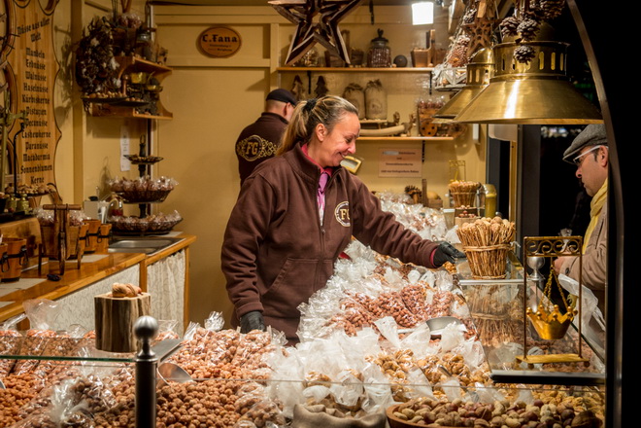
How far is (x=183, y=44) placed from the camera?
24.2 feet

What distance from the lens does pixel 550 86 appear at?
1912mm

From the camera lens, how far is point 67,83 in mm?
5523

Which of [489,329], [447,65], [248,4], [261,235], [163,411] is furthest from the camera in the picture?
[248,4]

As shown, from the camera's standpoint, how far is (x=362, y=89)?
7211 mm

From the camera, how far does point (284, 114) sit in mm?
6137

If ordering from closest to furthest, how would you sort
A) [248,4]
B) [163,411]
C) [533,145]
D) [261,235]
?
[163,411] < [261,235] < [533,145] < [248,4]

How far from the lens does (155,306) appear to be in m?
5.43

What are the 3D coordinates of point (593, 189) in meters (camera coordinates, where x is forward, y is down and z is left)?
(3.70, -0.12, -1.33)

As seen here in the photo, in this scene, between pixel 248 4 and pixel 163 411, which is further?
pixel 248 4

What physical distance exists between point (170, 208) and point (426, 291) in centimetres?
479

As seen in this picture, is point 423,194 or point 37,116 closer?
point 37,116

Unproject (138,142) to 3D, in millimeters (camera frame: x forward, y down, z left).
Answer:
(7199, -676, 1725)

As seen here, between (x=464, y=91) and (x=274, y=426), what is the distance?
77.5 inches

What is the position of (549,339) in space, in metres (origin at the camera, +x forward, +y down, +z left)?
(1.81, 0.30, -0.55)

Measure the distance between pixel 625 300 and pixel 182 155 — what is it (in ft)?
21.5

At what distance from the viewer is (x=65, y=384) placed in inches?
72.0

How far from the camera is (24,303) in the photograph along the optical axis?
2488 mm

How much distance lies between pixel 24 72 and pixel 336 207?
246 centimetres

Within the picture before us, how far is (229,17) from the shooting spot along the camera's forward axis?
7309 mm

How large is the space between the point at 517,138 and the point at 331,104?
180 cm

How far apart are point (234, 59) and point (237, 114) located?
1.71 feet

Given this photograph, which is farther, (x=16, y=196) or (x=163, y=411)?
(x=16, y=196)
